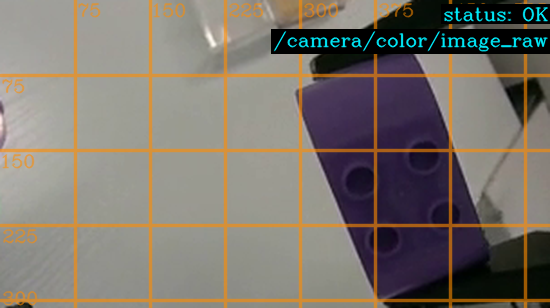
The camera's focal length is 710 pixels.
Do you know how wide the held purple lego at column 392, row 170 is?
Probably around 3.1 cm.
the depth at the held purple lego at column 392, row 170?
It's 17.4 cm away.
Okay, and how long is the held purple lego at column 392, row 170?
It comes to about 5.9 cm.
